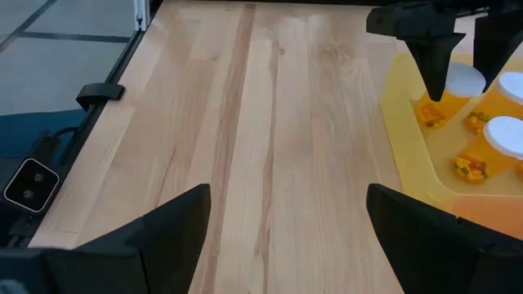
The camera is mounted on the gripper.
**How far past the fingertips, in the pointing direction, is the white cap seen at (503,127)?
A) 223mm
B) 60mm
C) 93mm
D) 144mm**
D)

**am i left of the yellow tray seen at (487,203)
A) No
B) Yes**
B)

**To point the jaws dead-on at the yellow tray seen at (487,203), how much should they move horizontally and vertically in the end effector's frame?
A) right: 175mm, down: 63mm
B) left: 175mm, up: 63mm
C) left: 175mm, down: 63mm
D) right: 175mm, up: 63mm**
A)

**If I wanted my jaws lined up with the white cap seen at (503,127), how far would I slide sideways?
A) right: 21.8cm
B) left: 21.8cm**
A)

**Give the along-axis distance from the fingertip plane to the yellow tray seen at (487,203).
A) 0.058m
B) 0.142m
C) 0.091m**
C)

